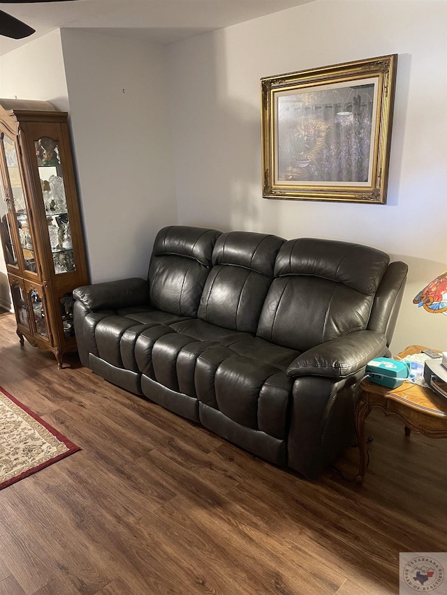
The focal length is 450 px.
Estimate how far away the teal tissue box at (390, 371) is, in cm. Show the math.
Edge pixels: (365, 373), (409, 373)
True span ≈ 20.4 cm
Span in pixels = 409 - 365 = 44 px
Depth = focal length × true span / span in pixels = 450 × 20.4 / 44 = 208.6 cm
